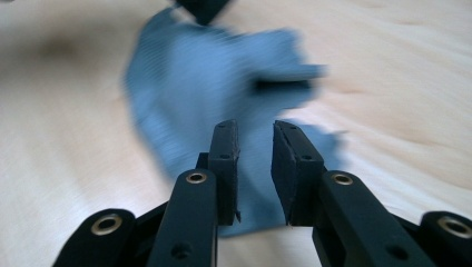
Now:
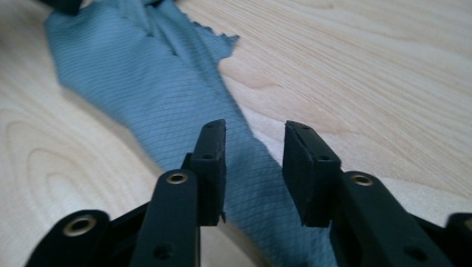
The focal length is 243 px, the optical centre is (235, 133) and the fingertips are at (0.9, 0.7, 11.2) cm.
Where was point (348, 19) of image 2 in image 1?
[430, 37]
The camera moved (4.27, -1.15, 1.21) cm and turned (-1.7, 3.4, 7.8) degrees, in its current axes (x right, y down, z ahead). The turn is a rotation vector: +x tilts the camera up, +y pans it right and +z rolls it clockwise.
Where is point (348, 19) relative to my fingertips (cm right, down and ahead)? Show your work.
Match in image 1: (430, 37)
Lens distortion: small
Without the rotation = (430, 37) rotated by (1.7, -3.4, -7.8) degrees = (395, 9)
Parallax in x = 395 − 348 = 47 px
Pixels from centre = 395 − 235 = 160 px
Depth = (focal length × move right − pixels from centre × move ahead) ÷ parallax = (243 × 4.27 − 160 × 1.21) ÷ 47 = (1037.61 − 193.6) ÷ 47 = 844.01 ÷ 47 = 18.0 cm
Right of the camera = (x − centre x) × depth ÷ focal length = (348 − 235) × 18.0 ÷ 243 = 8.4 cm
Down from the camera = (y − centre y) × depth ÷ focal length = (19 − 133) × 18.0 ÷ 243 = -8.4 cm
From the fingertips = (right, down, depth) − fingertips = (8.4, -8.4, 18.0) − (0.9, 0.7, 11.2) = (7.5, -9.1, 6.8) cm
Between the fingers? no
